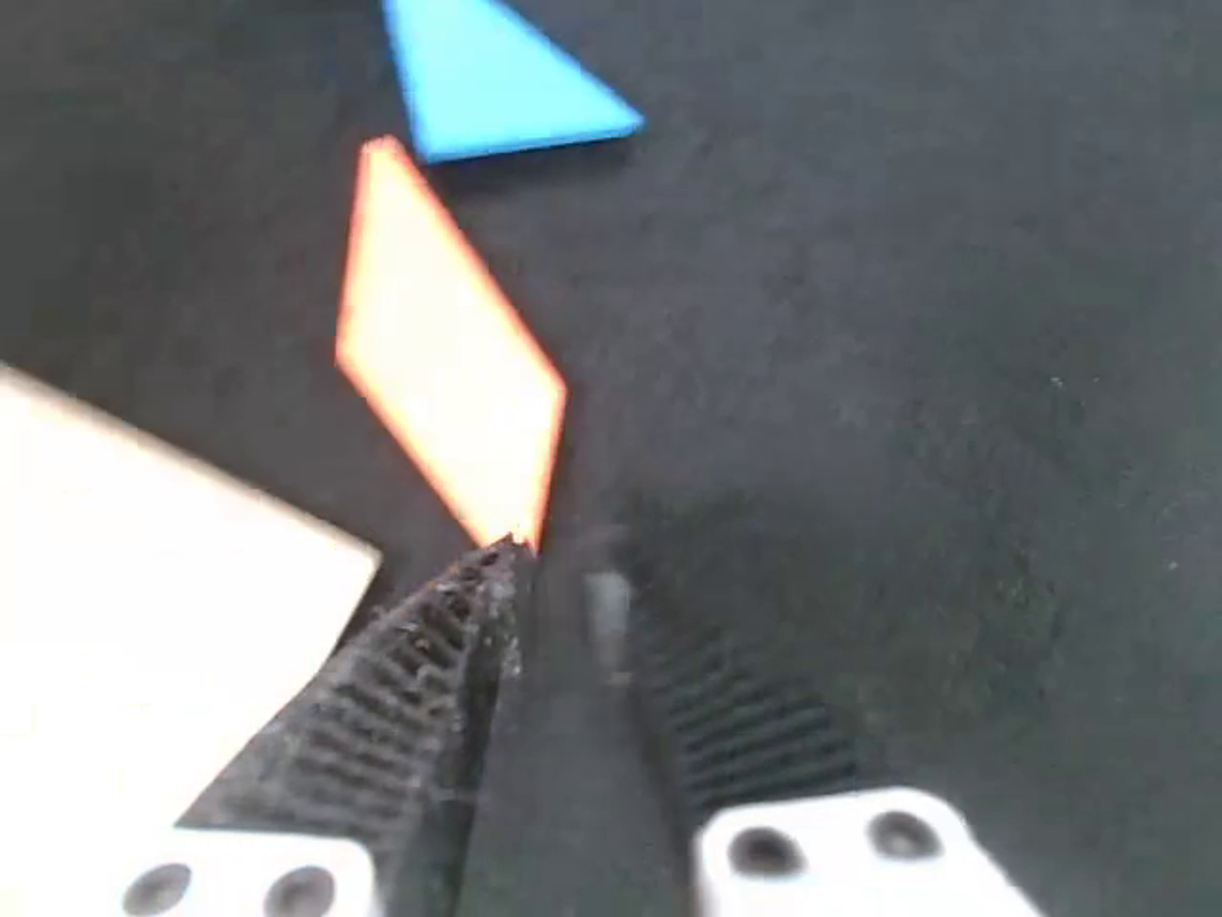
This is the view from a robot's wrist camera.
Width-wise, the orange parallelogram comes in at 3.0 centimeters.
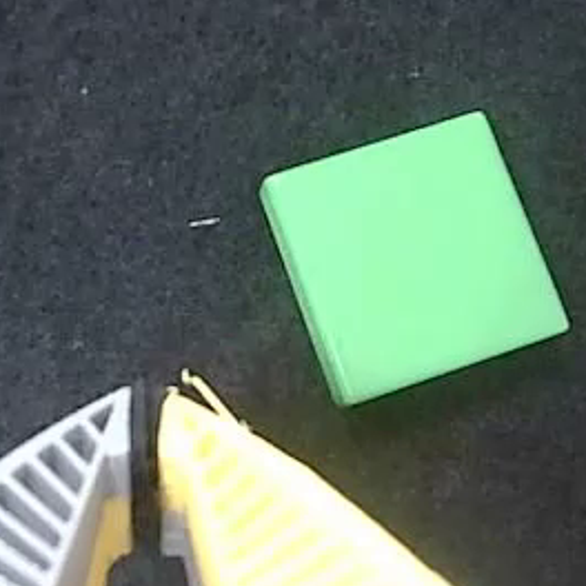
Width-wise, the green square comes in at 3.5 centimeters.
